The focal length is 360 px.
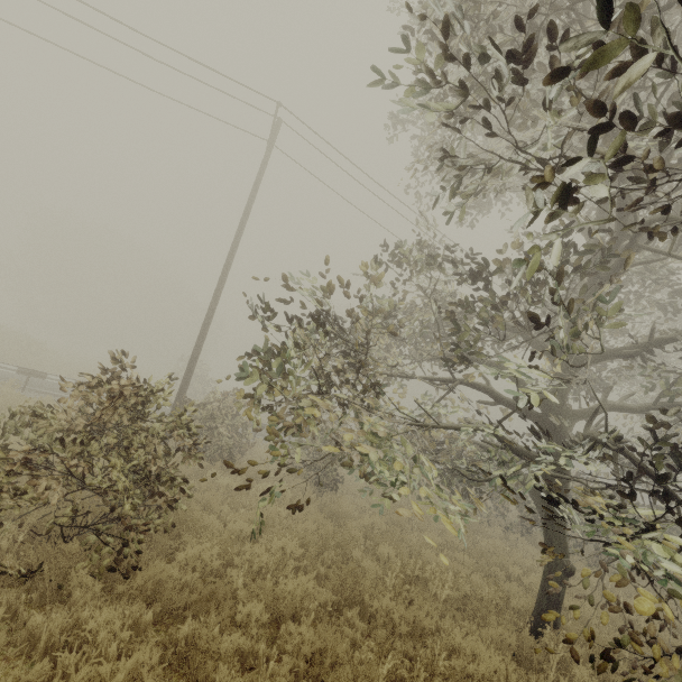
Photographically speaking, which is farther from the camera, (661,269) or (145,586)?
(661,269)

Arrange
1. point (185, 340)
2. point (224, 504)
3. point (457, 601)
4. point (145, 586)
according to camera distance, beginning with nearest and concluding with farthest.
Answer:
1. point (145, 586)
2. point (457, 601)
3. point (224, 504)
4. point (185, 340)

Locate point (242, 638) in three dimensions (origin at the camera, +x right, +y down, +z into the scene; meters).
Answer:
(-1.14, 3.46, 4.24)

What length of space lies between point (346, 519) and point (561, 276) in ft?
28.8

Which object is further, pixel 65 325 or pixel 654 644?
pixel 65 325

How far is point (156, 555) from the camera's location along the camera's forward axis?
235 inches

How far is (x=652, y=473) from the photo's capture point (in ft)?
14.9

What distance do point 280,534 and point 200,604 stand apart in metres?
2.22

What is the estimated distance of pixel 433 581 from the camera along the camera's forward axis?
6903 millimetres

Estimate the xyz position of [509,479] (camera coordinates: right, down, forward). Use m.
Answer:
(2.63, 2.16, 5.59)

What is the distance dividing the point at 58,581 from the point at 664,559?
6.48 metres

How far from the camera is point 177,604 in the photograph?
4898 millimetres

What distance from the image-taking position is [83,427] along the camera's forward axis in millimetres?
5416

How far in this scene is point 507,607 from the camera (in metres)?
7.61

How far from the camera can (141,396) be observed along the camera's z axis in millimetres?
5195

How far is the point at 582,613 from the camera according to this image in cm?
769

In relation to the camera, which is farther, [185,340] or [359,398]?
[185,340]

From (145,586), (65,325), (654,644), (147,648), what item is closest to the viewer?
(654,644)

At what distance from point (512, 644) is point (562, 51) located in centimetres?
750

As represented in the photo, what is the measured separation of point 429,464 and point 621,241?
5.38 metres
